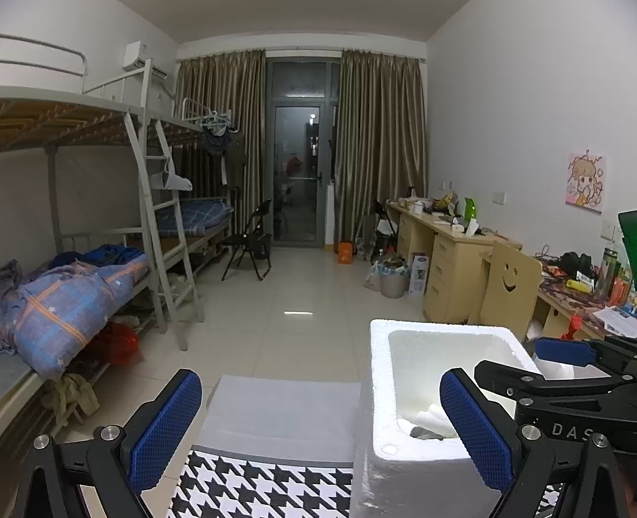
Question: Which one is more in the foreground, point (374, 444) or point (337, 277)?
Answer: Point (374, 444).

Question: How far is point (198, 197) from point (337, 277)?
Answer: Around 2.11 m.

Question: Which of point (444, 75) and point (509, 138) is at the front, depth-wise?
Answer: Point (509, 138).

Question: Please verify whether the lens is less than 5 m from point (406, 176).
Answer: Yes.

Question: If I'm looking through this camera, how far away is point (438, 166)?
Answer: Around 3.13 m.

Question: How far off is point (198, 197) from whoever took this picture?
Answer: Around 3.52 m.

